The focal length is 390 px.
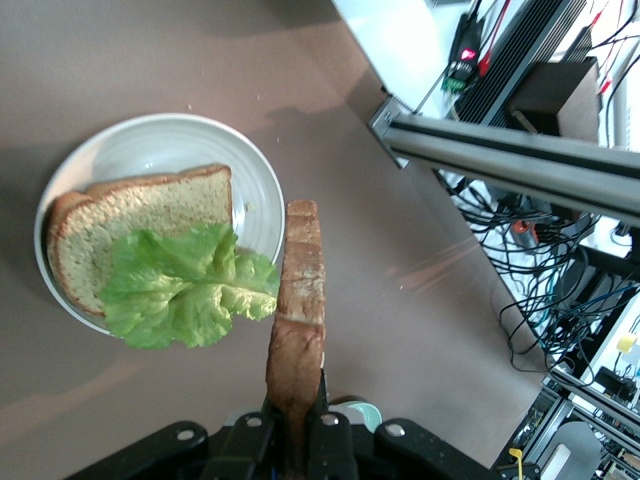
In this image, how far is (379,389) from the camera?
0.673 meters

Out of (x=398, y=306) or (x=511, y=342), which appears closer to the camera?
(x=398, y=306)

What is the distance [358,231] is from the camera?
0.494 meters

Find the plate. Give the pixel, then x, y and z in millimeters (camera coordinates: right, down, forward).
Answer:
(151, 130), at (-131, -87, 294)

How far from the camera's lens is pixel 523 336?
102.0cm

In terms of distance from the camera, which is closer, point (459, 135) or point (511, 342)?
point (459, 135)

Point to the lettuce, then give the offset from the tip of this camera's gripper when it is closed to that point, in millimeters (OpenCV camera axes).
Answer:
(185, 290), offset (-109, -22, 171)

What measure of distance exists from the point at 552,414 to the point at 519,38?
192.8cm

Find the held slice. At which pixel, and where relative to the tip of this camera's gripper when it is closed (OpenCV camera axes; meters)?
(298,320), offset (0.001, -0.035, -0.025)

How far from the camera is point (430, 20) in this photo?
17.44 inches

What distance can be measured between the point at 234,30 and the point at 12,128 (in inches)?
6.97

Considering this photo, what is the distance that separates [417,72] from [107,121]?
34.4 cm

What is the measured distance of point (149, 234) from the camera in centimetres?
30.4

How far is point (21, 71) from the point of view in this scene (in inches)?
9.81

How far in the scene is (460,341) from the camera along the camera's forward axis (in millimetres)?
797

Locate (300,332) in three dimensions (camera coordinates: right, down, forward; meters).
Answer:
(-0.008, 0.031, 0.136)

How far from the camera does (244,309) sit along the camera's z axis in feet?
1.181

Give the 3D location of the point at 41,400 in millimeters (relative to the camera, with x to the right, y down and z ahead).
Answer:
(-245, 136, 334)

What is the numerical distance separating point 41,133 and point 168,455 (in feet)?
0.865

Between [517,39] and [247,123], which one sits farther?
[517,39]
